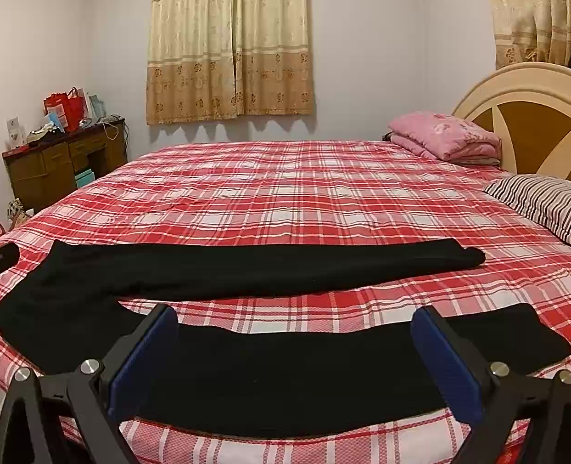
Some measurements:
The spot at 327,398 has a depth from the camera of 0.8 feet.
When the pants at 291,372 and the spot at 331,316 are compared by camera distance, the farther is the spot at 331,316.
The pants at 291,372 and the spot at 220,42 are 8.3 feet apart.
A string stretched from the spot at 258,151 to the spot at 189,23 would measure 5.8 feet.
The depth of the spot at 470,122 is 3.7 feet.
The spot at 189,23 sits 6.3 feet from the camera.
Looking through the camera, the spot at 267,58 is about 6.8 feet away.
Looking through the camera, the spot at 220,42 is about 6.5 feet away.
